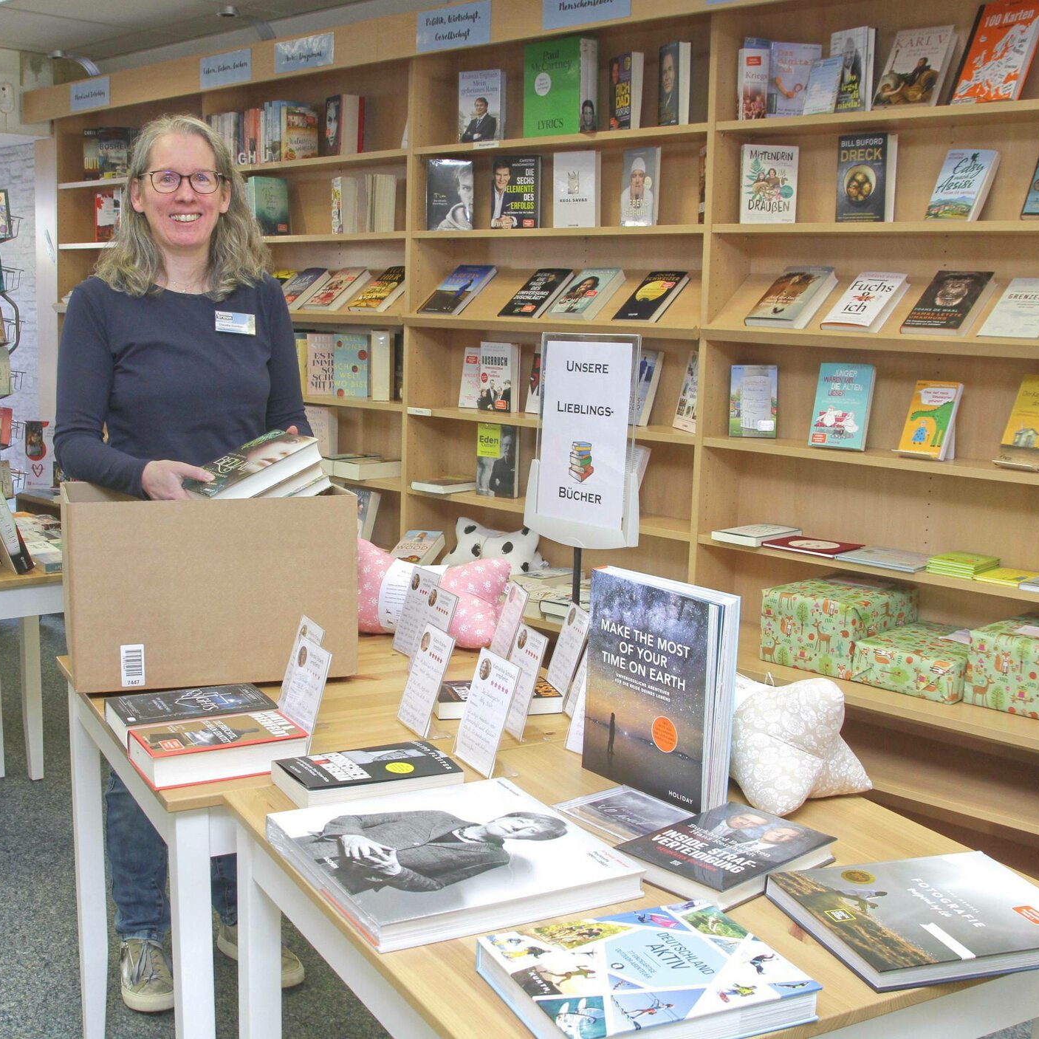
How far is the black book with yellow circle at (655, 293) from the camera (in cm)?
382.0
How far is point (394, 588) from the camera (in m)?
2.098
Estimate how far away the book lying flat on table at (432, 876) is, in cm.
122.8
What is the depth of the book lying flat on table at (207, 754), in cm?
156.3
